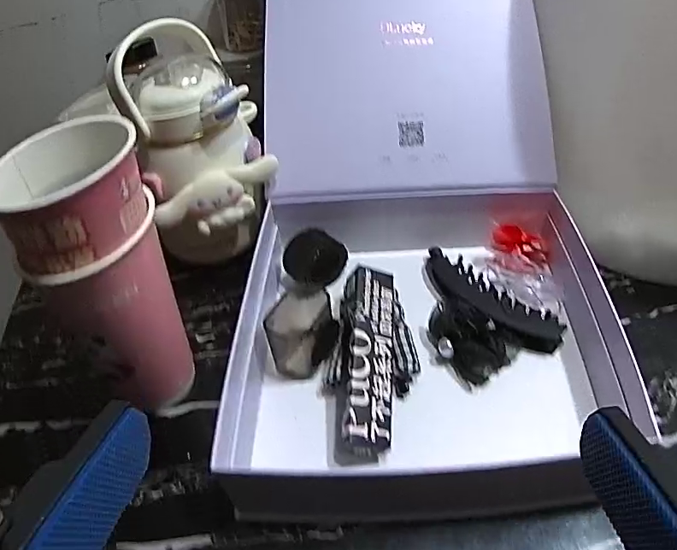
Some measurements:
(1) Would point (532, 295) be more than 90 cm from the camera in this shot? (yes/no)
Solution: No.
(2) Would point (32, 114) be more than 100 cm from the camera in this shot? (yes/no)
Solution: No.
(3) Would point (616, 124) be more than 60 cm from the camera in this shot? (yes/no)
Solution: No.
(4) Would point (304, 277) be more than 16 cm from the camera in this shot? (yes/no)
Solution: Yes.
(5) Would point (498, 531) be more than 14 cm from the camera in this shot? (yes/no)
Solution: Yes.
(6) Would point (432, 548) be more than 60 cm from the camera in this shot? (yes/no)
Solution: No.
